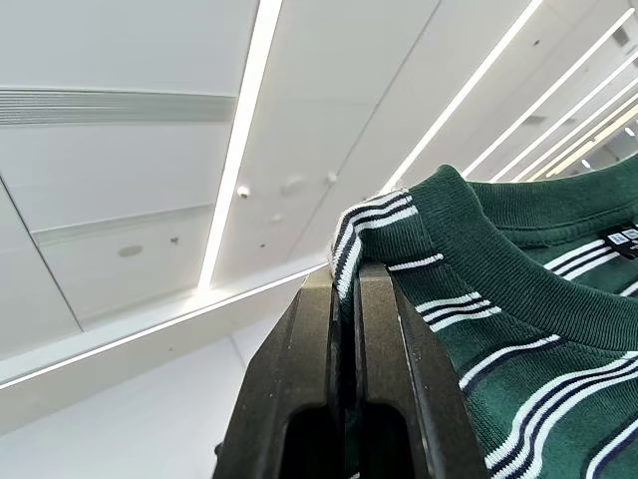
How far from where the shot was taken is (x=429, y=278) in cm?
10.0

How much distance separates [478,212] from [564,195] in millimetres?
50

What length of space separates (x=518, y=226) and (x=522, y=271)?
2.7 cm

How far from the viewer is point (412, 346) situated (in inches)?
2.47

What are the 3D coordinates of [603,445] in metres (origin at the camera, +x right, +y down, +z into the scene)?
(0.089, 0.062, 0.096)

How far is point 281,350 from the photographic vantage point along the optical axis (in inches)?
2.49

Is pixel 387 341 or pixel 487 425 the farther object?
pixel 487 425

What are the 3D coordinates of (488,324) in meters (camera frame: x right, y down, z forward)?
(0.053, 0.023, 0.101)

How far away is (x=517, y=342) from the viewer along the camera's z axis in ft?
0.33

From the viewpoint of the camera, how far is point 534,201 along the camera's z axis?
4.66 inches

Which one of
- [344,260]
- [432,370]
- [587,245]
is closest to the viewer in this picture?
[432,370]

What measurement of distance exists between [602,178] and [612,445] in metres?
0.10

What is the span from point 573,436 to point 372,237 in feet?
0.29

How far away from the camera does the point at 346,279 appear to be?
0.265 ft

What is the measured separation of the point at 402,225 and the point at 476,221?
0.03 metres

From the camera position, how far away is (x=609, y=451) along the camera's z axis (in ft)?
0.32

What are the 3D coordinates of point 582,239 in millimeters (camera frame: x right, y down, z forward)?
(102, -7, 122)

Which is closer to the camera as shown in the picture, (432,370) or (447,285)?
(432,370)

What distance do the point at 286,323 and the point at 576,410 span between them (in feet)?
0.32

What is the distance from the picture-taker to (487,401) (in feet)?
0.31

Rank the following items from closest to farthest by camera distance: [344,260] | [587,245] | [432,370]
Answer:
[432,370]
[344,260]
[587,245]

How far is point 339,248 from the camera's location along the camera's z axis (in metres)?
0.09
